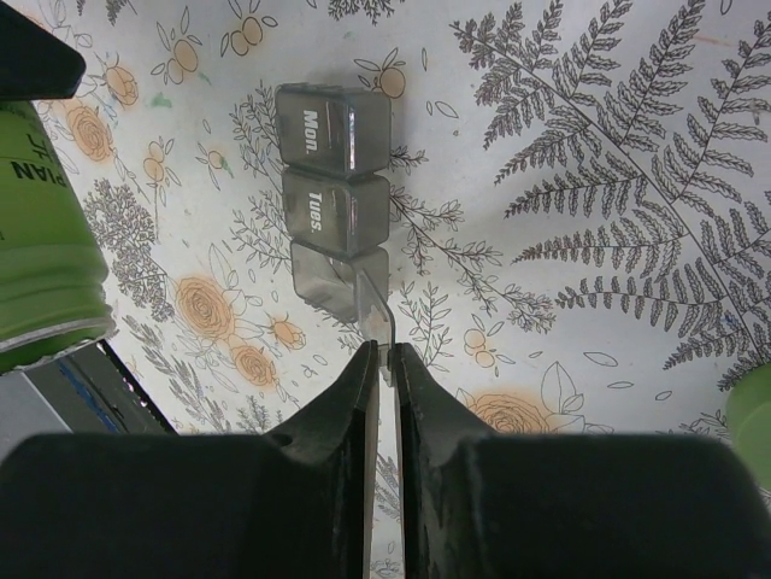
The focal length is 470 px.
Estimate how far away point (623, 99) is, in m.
0.142
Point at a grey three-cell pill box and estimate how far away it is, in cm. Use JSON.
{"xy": [333, 127], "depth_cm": 15.1}
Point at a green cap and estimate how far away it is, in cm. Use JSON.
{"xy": [748, 409], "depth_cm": 15.3}
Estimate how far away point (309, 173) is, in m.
0.167
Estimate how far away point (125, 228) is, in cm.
26.1
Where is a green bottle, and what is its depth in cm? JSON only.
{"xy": [54, 310], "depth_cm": 11.2}
